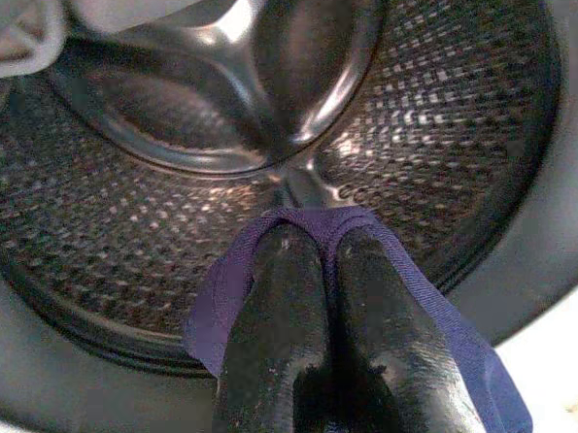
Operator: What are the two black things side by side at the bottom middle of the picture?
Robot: Gripper fingers
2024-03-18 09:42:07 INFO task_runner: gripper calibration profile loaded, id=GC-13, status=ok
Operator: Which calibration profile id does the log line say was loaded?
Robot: GC-13
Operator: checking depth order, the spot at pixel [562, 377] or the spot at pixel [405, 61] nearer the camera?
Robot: The spot at pixel [562, 377].
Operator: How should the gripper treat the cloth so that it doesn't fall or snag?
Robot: Hold it firmly, lift it clear of the rim
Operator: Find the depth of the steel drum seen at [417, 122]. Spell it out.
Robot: Seventeen inches.
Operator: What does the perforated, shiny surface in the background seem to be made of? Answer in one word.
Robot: Metal
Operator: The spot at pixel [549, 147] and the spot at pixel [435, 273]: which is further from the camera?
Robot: The spot at pixel [435, 273].
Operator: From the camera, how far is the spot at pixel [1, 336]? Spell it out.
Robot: Seven inches.
